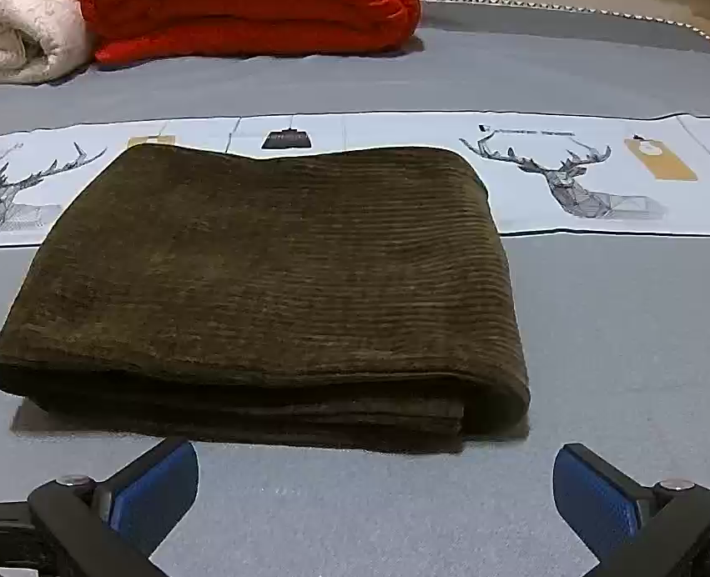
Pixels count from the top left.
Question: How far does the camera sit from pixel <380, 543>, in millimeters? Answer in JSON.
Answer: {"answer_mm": 276}

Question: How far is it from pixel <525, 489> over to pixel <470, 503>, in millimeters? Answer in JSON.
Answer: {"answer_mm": 30}

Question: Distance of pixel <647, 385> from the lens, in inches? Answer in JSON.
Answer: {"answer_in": 14}

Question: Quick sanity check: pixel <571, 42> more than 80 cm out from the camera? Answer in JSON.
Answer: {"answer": true}

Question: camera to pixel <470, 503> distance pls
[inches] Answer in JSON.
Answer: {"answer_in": 11}

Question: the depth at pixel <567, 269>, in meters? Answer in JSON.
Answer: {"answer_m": 0.45}

